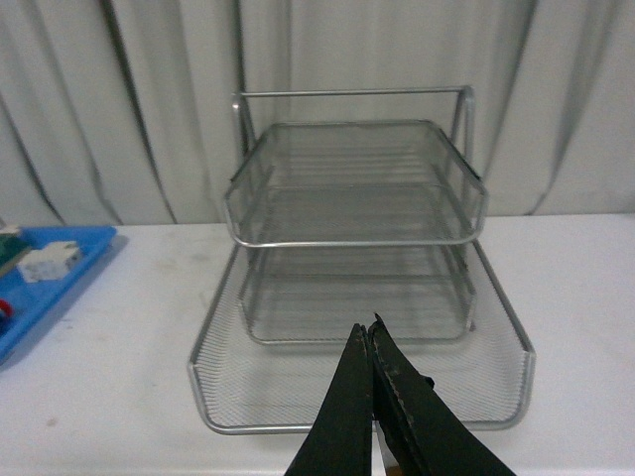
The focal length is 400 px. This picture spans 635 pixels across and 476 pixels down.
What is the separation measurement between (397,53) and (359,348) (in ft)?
1.95

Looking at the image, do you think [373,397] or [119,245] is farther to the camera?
[119,245]

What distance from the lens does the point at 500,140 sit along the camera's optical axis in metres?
0.64

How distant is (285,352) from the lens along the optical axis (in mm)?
476

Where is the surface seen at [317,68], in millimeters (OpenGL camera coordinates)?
(-2, 265, -599)

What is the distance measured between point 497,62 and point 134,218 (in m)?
0.68

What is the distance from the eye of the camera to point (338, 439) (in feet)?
0.21

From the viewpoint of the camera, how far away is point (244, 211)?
1.432 ft

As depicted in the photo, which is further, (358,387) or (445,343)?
(445,343)

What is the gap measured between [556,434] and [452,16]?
0.54 meters

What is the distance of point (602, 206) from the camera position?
69.4 cm

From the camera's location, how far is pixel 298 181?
70.3 centimetres

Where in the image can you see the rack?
(357, 248)

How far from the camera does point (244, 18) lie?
1.829 ft

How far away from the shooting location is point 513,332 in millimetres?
312

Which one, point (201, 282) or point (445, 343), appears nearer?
point (445, 343)

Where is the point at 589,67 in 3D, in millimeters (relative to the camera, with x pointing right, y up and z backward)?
(388, 251, -559)

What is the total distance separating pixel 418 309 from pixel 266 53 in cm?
42.8
